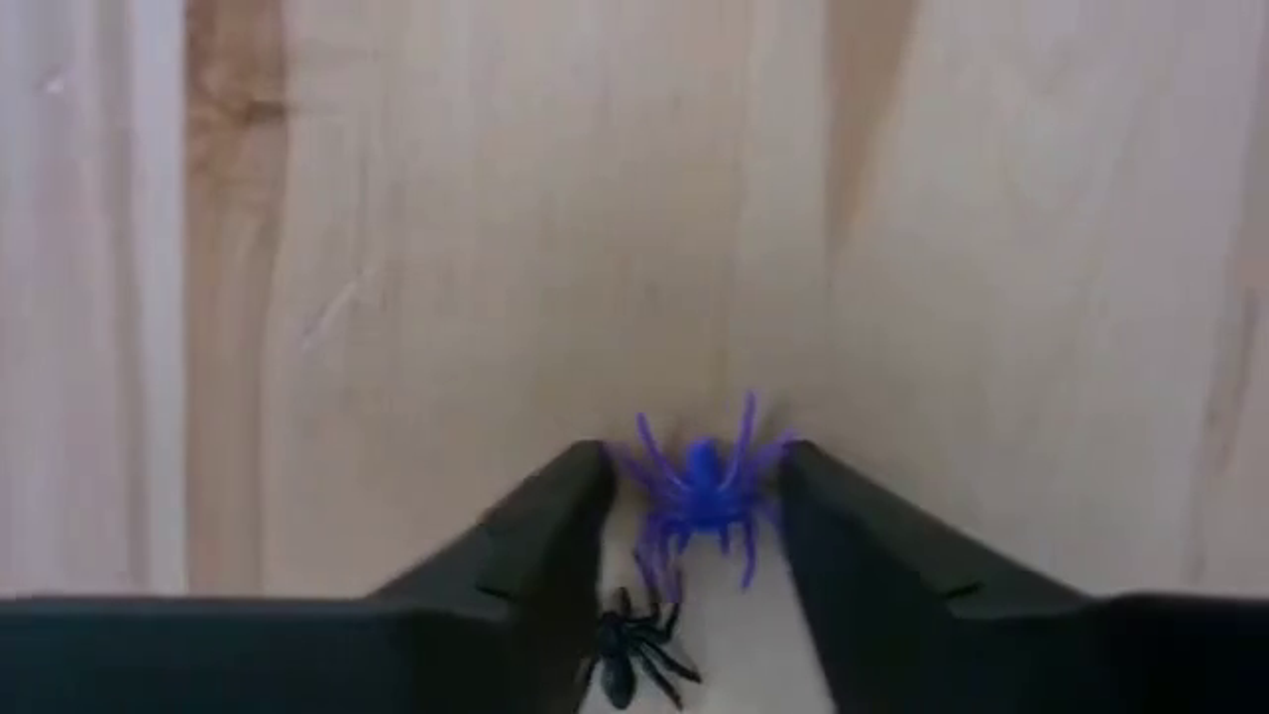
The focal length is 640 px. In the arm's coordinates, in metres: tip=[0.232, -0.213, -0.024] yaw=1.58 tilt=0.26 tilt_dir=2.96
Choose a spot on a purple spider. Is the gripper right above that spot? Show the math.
Purple spider: pixel (698, 486)
Where the gripper would land: (697, 474)
Error right in the picture ≈ -0.001 m
Error up in the picture ≈ 0.001 m
Picture right, in the arm's axes = (cos(yaw), sin(yaw)) = (cos(1.58), sin(1.58)) = (-0.009, 1.000)
Picture up, in the arm's axes = (-sin(yaw), cos(yaw)) = (-1.000, -0.009)
Move = error right · picture right + error up · picture up = -0.001 · (-0.009, 1.000) + 0.001 · (-1.000, -0.009) = (-0.001, -0.001) m
New position = tip + move = (0.232, -0.213) + (-0.001, -0.001) = (0.231, -0.214) m
Distance to move = √((-0.001)² + (-0.001)²) = 0.001 m
Lined up (within 0.02 m)? 0.001 < 0.02, so yes
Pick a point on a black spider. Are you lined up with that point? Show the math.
Black spider: pixel (631, 655)
Where the gripper would land: (697, 474)
Error right in the picture ≈ -0.011 m
Error up in the picture ≈ -0.026 m
Picture right, in the arm's axes = (cos(yaw), sin(yaw)) = (cos(1.58), sin(1.58)) = (-0.009, 1.000)
Picture up, in the arm's axes = (-sin(yaw), cos(yaw)) = (-1.000, -0.009)
Move = error right · picture right + error up · picture up = -0.011 · (-0.009, 1.000) + (-0.026) · (-1.000, -0.009) = (0.026, -0.011) m
New position = tip + move = (0.232, -0.213) + (0.026, -0.011) = (0.258, -0.224) m
Distance to move = √(0.026² + (-0.011)²) = 0.028 m
Lined up (within 0.02 m)? 0.028 ≥ 0.02, so no
